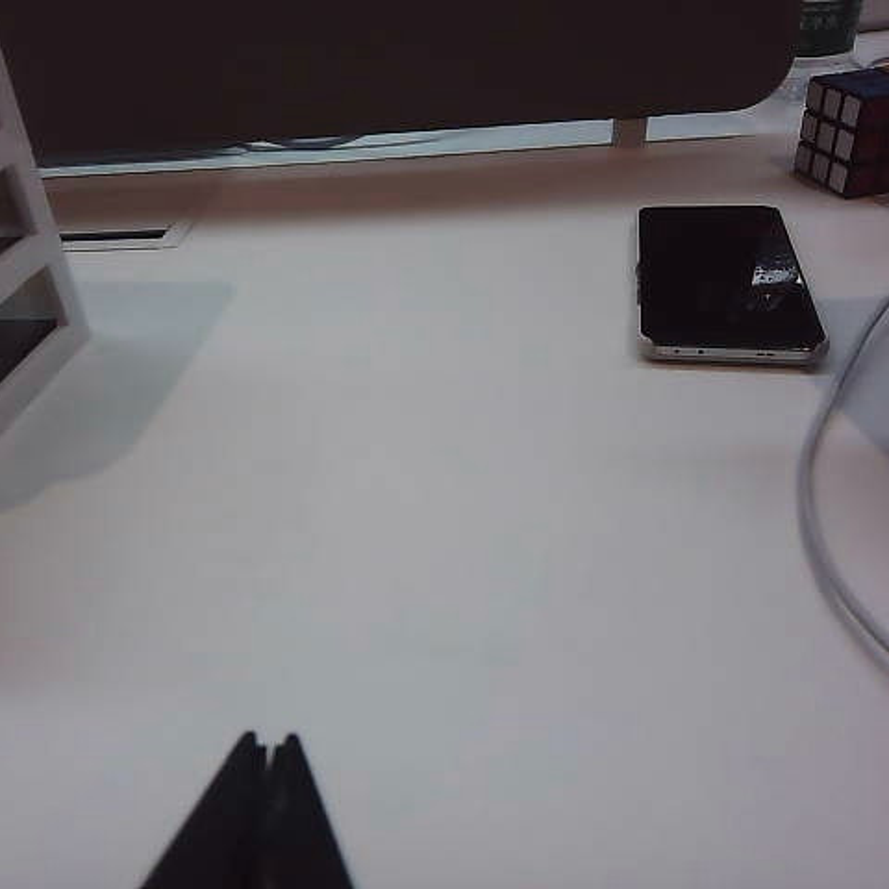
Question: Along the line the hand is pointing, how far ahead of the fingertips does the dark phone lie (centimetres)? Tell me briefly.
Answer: Estimated 32.9 centimeters.

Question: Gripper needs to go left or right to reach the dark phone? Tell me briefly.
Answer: The answer is right.

